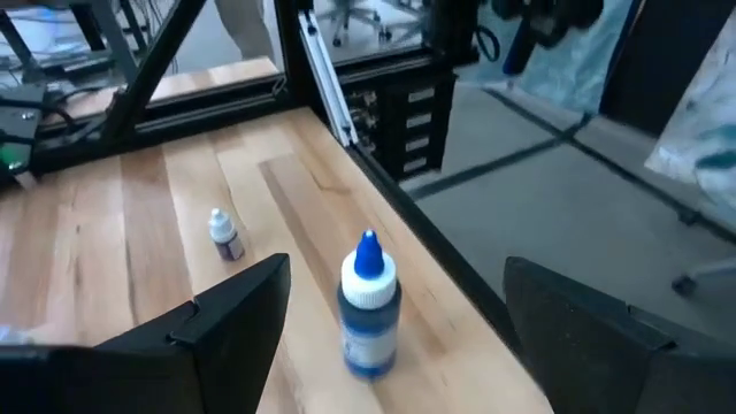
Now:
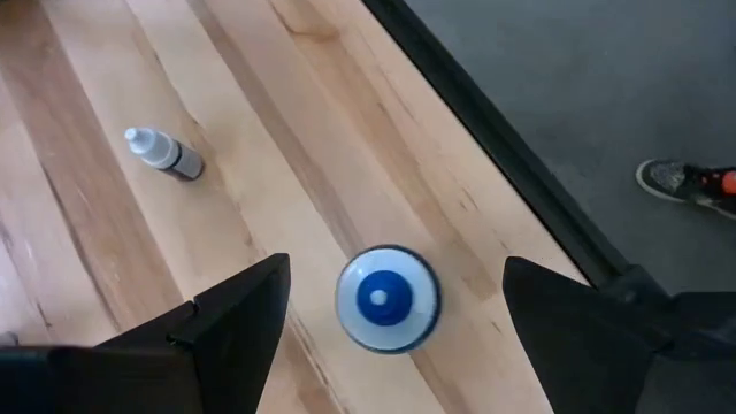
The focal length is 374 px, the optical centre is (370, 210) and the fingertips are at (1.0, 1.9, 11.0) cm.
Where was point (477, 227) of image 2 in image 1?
[434, 310]
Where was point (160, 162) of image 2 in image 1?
[221, 237]
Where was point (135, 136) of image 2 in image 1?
[217, 213]
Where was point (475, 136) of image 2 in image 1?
[437, 256]
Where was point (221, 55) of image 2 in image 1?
[271, 193]
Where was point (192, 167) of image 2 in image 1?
[237, 250]
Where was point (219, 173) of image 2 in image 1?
[253, 257]
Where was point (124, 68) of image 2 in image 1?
[205, 193]
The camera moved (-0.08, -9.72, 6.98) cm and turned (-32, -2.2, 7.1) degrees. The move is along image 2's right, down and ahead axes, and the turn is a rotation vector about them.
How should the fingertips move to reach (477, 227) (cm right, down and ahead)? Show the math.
In image 1: (434, 310)
Lens distortion: small
With the camera's turn undone = (434, 310) rotated by (32, 2.2, -7.1) degrees = (449, 86)
Disparity in y = 86 - 227 = -141 px
Pixels from centre = 86 - 210 = -124 px
Depth = (focal length × move down - pixels from centre × move ahead) / disparity = (374 × (-9.72) - (-124) × 6.98) / (-141) = (-3635.28 - (-865.52)) / (-141) = -2769.76 / (-141) = 19.6 cm
Right of the camera = (x - centre x) × depth / focal length = (477 - 370) × 19.6 / 374 = 5.6 cm
Down from the camera = (y - centre y) × depth / focal length = (227 - 210) × 19.6 / 374 = 0.9 cm
From the fingertips = (right, down, depth) - fingertips = (5.6, 0.9, 19.6) - (1.0, 1.9, 11.0) = (4.6, -1.0, 8.6) cm
Between the fingers? no
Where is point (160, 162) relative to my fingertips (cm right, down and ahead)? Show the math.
In image 1: (221, 237)
Lens distortion: small
With the camera's turn undone = (221, 237) rotated by (32, 2.2, -7.1) degrees = (213, 35)
Disparity in y = 35 - 162 = -127 px
Pixels from centre = 35 - 210 = -175 px
Depth = (focal length × move down - pixels from centre × move ahead) / disparity = (374 × (-9.72) - (-175) × 6.98) / (-127) = (-3635.28 - (-1221.5)) / (-127) = -2413.78 / (-127) = 19.0 cm
Right of the camera ≈ -10.8 cm
Down from the camera ≈ -2.5 cm
From the fingertips = (right, down, depth) - fingertips = (-10.8, -2.5, 19.0) - (1.0, 1.9, 11.0) = (-11.8, -4.4, 8.0) cm
Between the fingers? no
